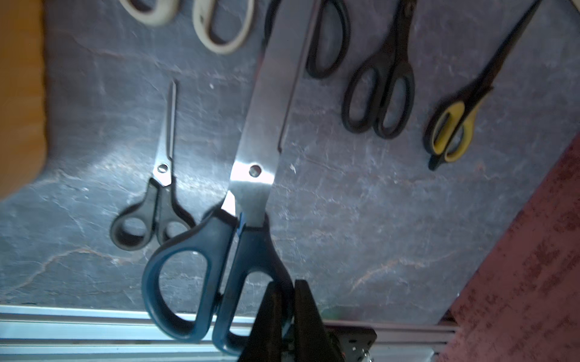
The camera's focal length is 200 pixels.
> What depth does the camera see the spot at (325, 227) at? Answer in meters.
0.234 m.
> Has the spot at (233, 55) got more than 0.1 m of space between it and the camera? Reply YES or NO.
YES.
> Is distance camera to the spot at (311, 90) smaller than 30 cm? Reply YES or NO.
YES.
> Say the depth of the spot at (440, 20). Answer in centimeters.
18.5 cm.
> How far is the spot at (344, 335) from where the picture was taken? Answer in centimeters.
30.0 cm.
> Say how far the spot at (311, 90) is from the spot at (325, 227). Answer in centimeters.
13.8 cm.
